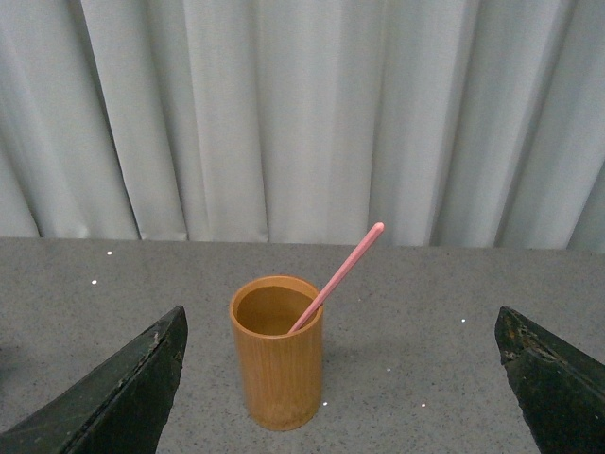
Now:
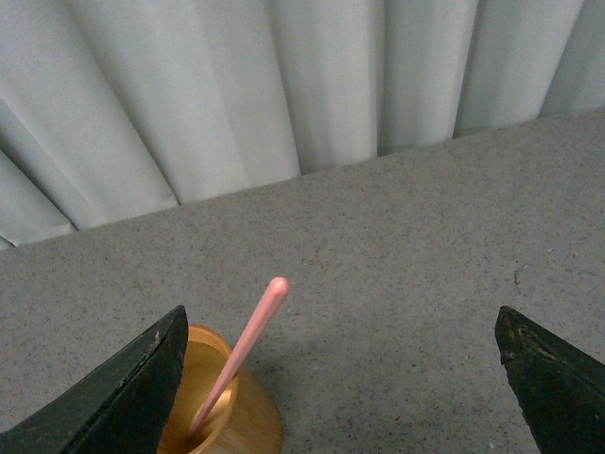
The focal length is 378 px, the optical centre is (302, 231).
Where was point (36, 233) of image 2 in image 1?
[161, 233]
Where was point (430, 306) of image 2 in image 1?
[453, 349]
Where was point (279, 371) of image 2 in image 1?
[326, 362]
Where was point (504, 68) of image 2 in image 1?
[539, 204]
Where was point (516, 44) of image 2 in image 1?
[549, 188]
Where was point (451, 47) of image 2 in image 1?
[498, 177]
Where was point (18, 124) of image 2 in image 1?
[192, 155]
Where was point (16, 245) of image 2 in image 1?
[143, 238]
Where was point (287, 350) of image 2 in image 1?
[335, 350]
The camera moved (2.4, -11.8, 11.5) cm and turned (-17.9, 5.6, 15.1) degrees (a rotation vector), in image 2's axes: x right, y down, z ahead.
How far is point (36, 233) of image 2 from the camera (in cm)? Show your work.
Match in image 1: (161, 233)
Lens distortion: small
With the camera's turn undone = (161, 233) rotated by (17.9, -5.6, -15.1) degrees = (101, 156)
Shift in y = 156 - 233 = -77 px
Pixels from centre = 156 - 231 = -75 px
Depth = (focal length · move down - pixels from centre · move ahead) / shift = (378 · (-11.8) - (-75) · 11.5) / (-77) = (-4460.4 - (-862.5)) / (-77) = -3597.9 / (-77) = 46.7 cm
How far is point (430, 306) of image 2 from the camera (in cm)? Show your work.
Match in image 1: (453, 349)
Lens distortion: small
With the camera's turn undone = (453, 349) rotated by (17.9, -5.6, -15.1) degrees = (417, 191)
Shift in y = 191 - 306 = -115 px
Pixels from centre = 191 - 231 = -40 px
Depth = (focal length · move down - pixels from centre · move ahead) / shift = (378 · (-11.8) - (-40) · 11.5) / (-115) = (-4460.4 - (-460)) / (-115) = -4000.4 / (-115) = 34.8 cm
